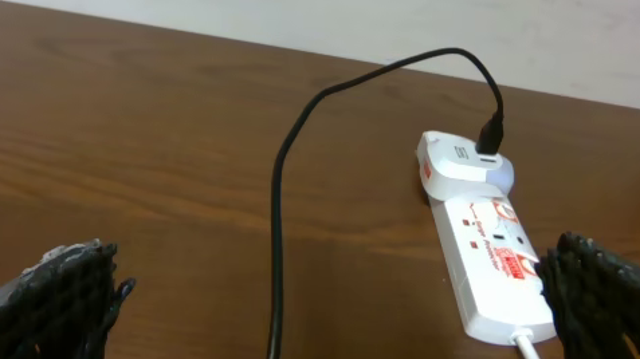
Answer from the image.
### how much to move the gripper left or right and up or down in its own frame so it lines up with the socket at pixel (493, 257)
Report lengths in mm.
118 to the right / 139 down

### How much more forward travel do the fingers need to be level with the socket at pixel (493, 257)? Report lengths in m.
0.162

